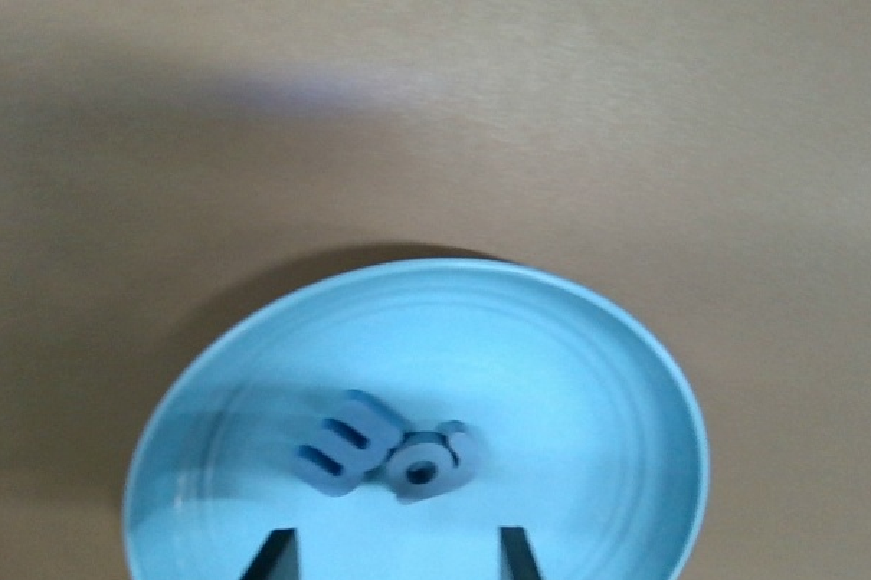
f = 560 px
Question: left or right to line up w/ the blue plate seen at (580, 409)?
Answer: right

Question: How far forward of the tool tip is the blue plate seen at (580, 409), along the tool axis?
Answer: 4 centimeters

